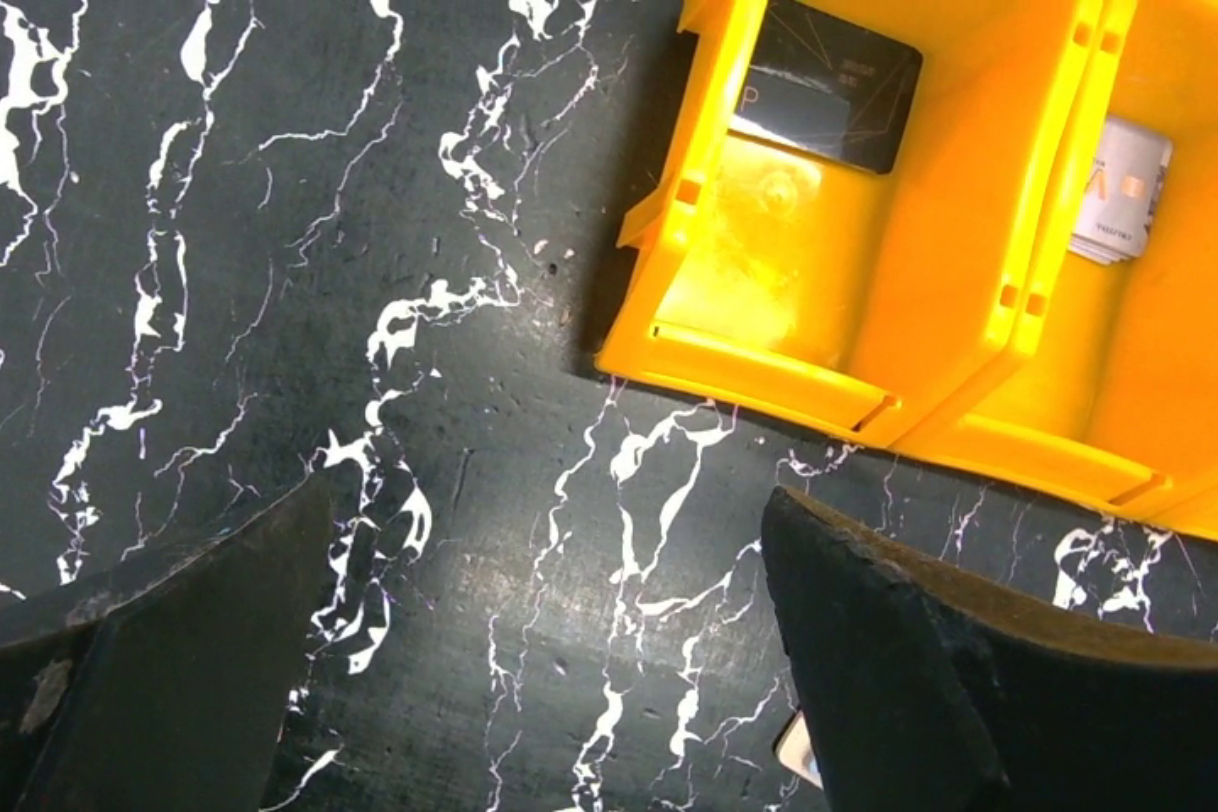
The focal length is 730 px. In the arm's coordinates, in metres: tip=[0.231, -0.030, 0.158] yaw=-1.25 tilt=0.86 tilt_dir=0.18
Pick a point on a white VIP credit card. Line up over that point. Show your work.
White VIP credit card: pixel (1130, 161)
Going straight down, the gripper lands at: (489, 446)
Offset right in the image ≈ 0.279 m
Offset up in the image ≈ 0.122 m
Image right, in the arm's axes = (cos(yaw), sin(yaw)) = (cos(-1.25), sin(-1.25)) = (0.315, -0.949)
Image up, in the arm's axes = (-sin(yaw), cos(yaw)) = (0.949, 0.315)
Move = offset right × image right + offset up × image up = 0.279 × (0.315, -0.949) + 0.122 × (0.949, 0.315) = (0.204, -0.226) m
New position = tip + move = (0.231, -0.030) + (0.204, -0.226) = (0.435, -0.256) m
Length of the move = √(0.204² + (-0.226)²) = 0.304 m
Already lined up (within 0.02 m)? 0.304 ≥ 0.02, so no
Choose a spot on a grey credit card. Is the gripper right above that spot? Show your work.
Grey credit card: pixel (826, 97)
Going straight down, the gripper lands at: (489, 446)
Offset right in the image ≈ 0.137 m
Offset up in the image ≈ 0.142 m
Image right, in the arm's axes = (cos(yaw), sin(yaw)) = (cos(-1.25), sin(-1.25)) = (0.315, -0.949)
Image up, in the arm's axes = (-sin(yaw), cos(yaw)) = (0.949, 0.315)
Move = offset right × image right + offset up × image up = 0.137 × (0.315, -0.949) + 0.142 × (0.949, 0.315) = (0.178, -0.085) m
New position = tip + move = (0.231, -0.030) + (0.178, -0.085) = (0.409, -0.115) m
Length of the move = √(0.178² + (-0.085)²) = 0.197 m
Lined up (within 0.02 m)? 0.197 ≥ 0.02, so no
